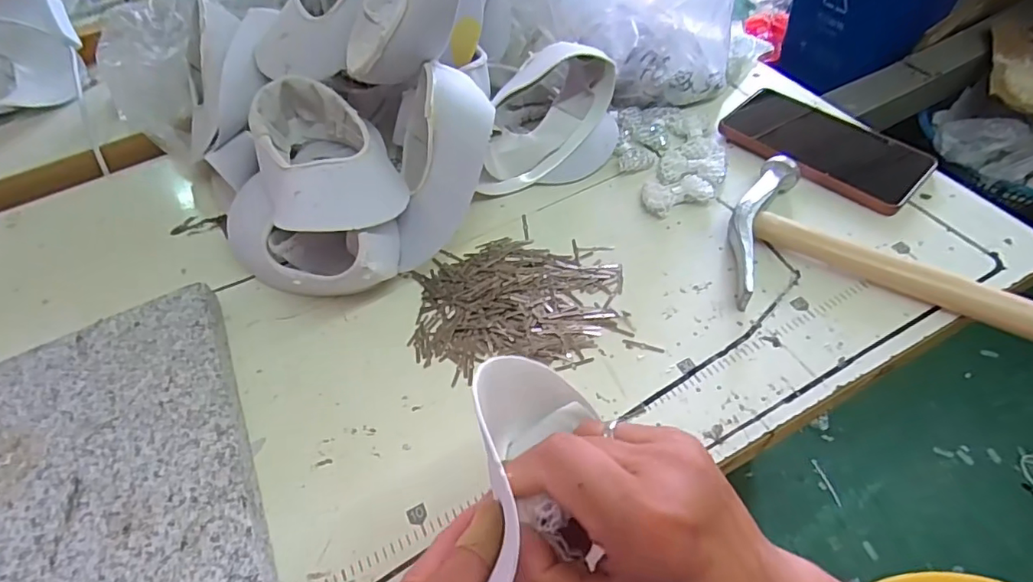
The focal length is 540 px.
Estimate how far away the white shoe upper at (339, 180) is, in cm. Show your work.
Opposite edges: (261, 177), (403, 178)
Physical size ≈ 10.7 cm
Apparent size = √((403 − 261)² + (178 − 177)²) = 142 px
Depth = focal length × physical size / apparent size = 540 × 10.7 / 142 = 40.7 cm
